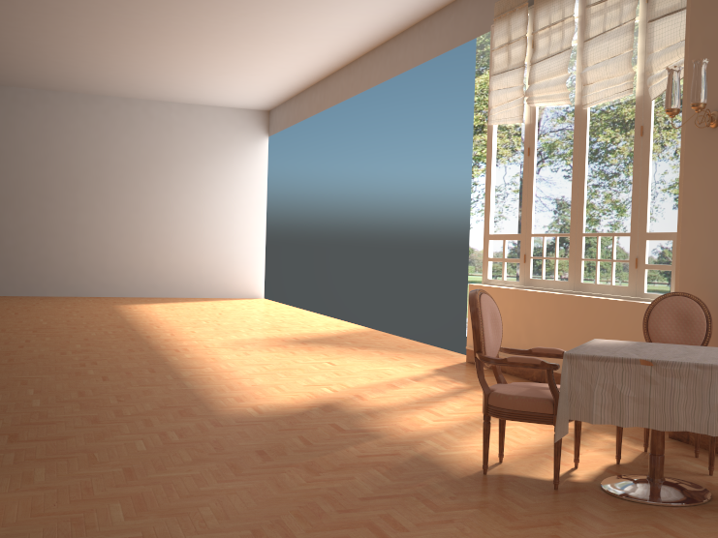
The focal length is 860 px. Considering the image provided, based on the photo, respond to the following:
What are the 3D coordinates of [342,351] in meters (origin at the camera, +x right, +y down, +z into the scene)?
(-0.18, 0.90, 9.35)

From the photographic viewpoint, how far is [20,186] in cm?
1689

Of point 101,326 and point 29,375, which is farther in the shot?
point 101,326

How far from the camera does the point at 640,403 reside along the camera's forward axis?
372 centimetres

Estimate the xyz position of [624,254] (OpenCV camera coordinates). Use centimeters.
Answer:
(206, -12, 656)

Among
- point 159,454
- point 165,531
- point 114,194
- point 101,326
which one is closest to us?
point 165,531

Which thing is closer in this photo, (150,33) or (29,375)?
(29,375)

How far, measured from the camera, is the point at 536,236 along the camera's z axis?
307 inches

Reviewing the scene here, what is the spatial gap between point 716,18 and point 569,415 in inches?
105

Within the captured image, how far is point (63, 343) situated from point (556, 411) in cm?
683

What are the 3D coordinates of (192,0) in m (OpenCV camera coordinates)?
(-1.96, -3.18, 10.31)

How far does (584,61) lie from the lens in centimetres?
701

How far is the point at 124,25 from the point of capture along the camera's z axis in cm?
1166

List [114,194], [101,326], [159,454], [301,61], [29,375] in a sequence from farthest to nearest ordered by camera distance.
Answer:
[114,194]
[301,61]
[101,326]
[29,375]
[159,454]

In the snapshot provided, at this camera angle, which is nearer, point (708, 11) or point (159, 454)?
point (159, 454)

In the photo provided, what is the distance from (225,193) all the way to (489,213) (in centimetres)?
1041

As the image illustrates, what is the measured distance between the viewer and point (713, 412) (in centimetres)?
358

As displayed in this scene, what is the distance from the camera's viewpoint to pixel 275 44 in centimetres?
1232

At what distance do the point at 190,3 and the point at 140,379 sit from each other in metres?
5.30

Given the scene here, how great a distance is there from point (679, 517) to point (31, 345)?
23.9 ft

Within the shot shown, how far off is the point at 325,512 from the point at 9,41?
11374mm

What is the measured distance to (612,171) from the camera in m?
6.73

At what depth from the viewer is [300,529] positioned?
3.41m
